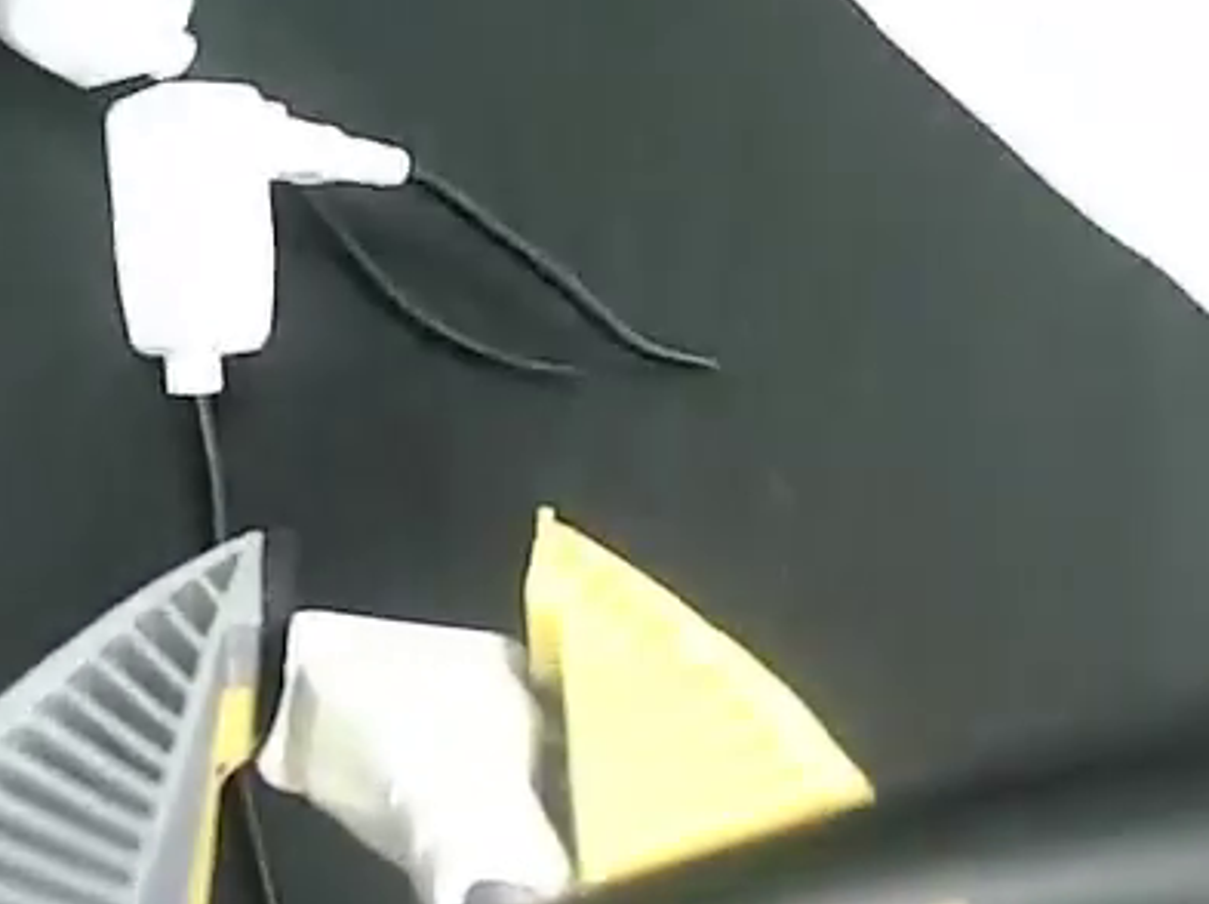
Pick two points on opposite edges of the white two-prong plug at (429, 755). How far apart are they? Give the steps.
True span ≈ 2.1 cm
Edges: (354, 838), (522, 654)
Apparent span = √((522 - 354)² + (838 - 654)²) = 249 px
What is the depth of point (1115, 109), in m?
0.78
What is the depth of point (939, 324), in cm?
44.9
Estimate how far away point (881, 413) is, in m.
0.42
